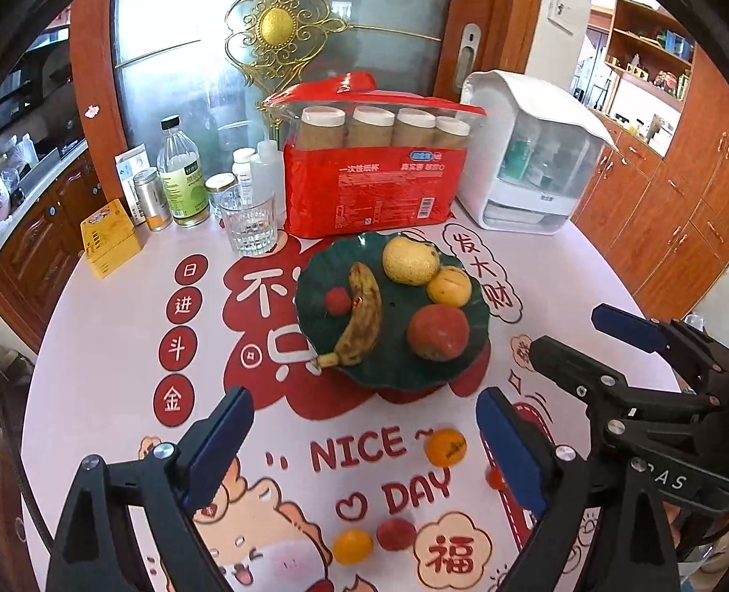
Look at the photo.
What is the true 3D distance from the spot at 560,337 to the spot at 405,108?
About 0.400 m

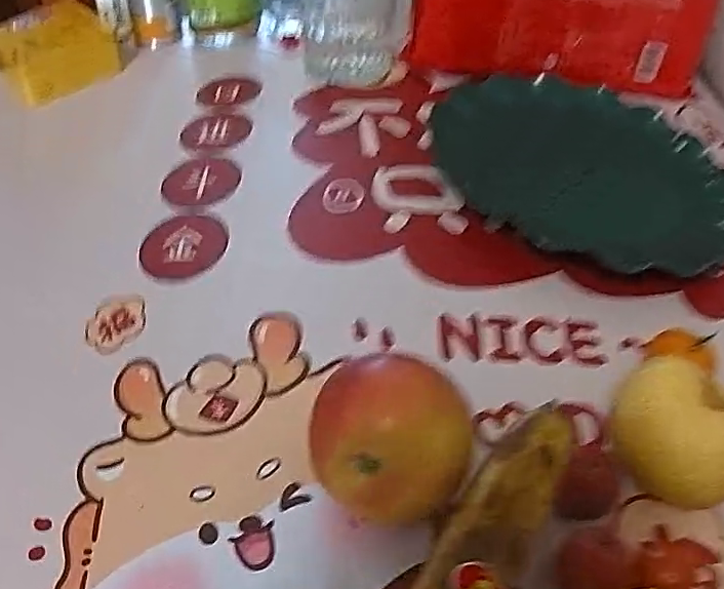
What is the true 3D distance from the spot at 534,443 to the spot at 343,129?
About 0.322 m

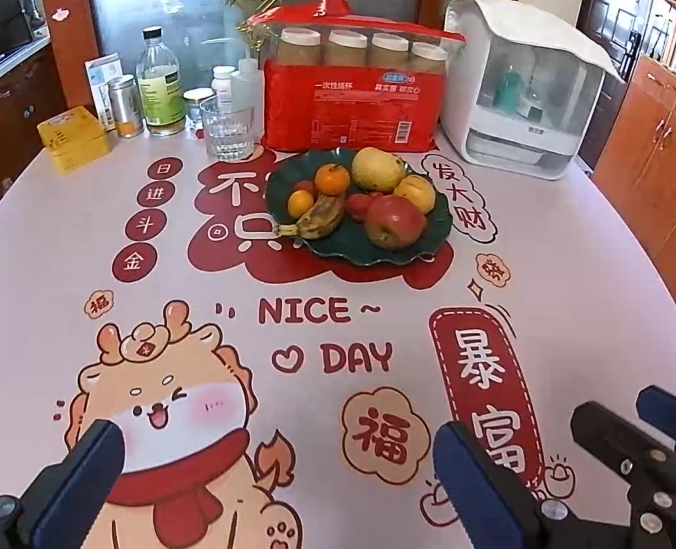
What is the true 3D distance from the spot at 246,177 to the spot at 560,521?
About 0.549 m

